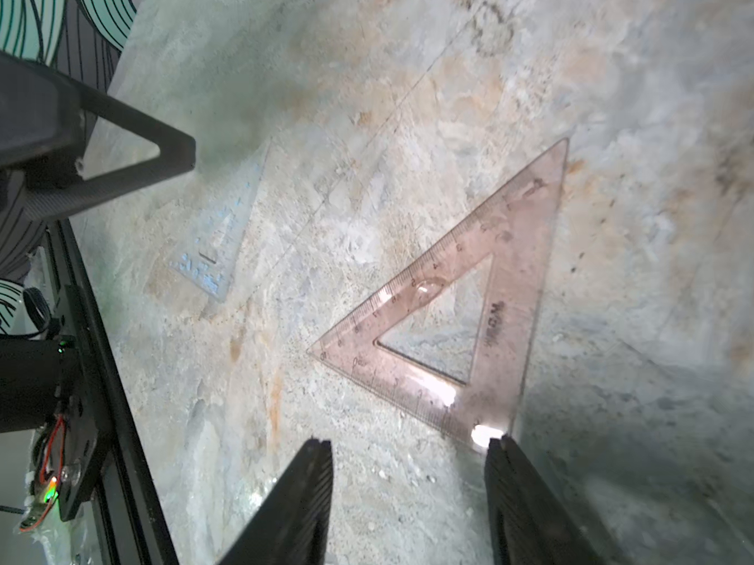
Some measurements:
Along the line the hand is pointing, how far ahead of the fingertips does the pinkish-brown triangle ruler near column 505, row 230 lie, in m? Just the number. 0.039
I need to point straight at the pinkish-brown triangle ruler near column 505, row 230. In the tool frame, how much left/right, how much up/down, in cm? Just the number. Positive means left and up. (-3.0, 4.2)
